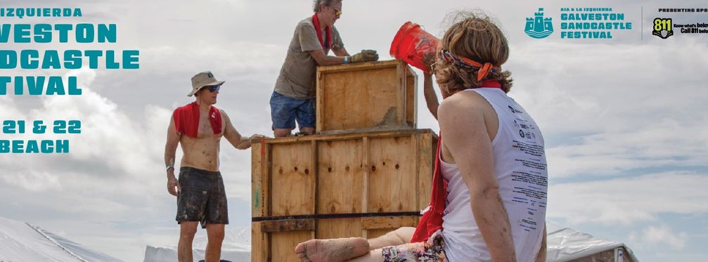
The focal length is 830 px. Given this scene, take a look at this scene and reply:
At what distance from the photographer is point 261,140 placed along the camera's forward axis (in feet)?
29.6

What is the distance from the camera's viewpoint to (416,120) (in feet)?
30.3

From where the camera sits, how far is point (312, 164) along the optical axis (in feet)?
28.6

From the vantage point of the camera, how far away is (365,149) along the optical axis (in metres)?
8.54

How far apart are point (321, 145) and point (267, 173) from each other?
67cm

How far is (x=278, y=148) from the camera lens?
29.6 feet

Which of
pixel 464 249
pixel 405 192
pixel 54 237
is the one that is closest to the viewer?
pixel 464 249

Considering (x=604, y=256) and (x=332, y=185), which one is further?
(x=604, y=256)

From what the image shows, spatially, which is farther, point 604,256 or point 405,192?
point 604,256

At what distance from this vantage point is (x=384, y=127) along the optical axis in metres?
8.79

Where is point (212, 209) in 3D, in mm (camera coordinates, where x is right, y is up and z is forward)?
(-1533, -854, 8970)

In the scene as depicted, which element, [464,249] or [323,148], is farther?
[323,148]

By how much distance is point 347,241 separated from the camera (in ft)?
11.9

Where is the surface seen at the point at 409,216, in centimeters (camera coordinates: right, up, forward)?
(56, -87, 840)

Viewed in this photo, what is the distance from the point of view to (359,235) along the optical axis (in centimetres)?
846

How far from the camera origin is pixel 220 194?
907cm

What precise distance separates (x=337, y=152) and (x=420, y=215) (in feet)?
3.62

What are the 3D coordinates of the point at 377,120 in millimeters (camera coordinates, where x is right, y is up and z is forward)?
(247, 113, 8878)

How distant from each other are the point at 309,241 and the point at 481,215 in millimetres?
768

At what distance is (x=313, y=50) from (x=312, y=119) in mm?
784

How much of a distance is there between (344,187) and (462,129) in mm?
5282

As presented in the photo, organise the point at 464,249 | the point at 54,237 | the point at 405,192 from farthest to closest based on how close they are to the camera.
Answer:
the point at 54,237 > the point at 405,192 > the point at 464,249

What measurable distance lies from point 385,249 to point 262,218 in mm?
5378
